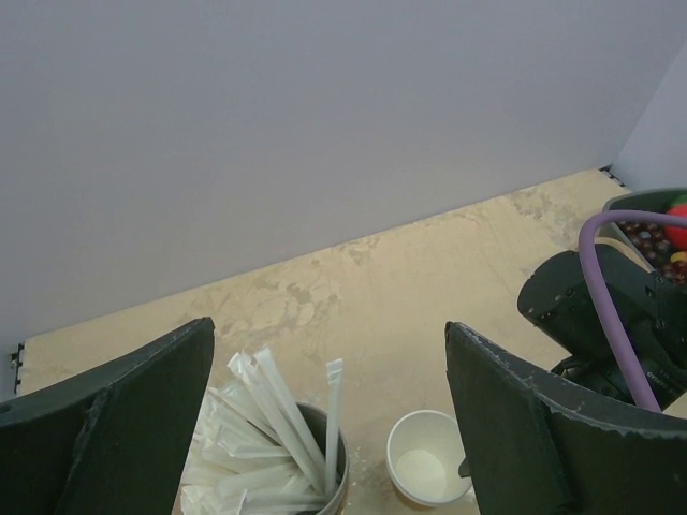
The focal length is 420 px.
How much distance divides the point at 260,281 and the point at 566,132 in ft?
2.062

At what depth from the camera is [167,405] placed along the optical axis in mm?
109

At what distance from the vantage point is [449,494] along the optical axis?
0.479 meters

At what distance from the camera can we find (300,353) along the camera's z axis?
59.8cm

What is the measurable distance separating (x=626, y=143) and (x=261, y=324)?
0.846 m

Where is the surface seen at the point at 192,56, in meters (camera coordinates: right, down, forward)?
(-0.168, -0.218, 0.442)

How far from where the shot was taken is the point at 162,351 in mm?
109

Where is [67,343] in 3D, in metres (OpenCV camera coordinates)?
(-0.411, 0.120, 0.601)

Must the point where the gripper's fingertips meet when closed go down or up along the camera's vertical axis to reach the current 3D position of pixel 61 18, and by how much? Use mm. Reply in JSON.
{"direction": "up", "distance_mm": 245}

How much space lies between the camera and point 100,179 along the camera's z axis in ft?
1.617

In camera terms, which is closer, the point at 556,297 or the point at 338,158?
the point at 556,297

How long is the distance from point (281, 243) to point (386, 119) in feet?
0.831

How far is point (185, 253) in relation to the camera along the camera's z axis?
62.0 cm

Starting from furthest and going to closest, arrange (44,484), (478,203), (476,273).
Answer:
1. (478,203)
2. (476,273)
3. (44,484)

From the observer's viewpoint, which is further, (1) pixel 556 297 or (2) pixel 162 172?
(2) pixel 162 172

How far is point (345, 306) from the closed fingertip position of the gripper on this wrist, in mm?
508

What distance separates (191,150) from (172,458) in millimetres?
468

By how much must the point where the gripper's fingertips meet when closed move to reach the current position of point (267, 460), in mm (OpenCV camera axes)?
(-65, 153, 220)

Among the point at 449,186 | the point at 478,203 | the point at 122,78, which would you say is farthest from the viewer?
the point at 478,203

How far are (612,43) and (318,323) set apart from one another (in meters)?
0.655

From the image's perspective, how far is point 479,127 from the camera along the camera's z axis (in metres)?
0.683

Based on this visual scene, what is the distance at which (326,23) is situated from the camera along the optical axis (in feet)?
1.554

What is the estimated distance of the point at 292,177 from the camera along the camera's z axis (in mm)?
604

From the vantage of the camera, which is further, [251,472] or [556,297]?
[251,472]

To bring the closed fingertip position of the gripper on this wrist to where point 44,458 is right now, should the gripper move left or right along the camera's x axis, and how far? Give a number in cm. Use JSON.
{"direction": "left", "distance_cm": 4.0}

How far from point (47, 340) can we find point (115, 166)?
30.4 cm

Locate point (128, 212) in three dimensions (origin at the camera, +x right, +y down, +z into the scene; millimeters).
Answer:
(-287, -62, 537)
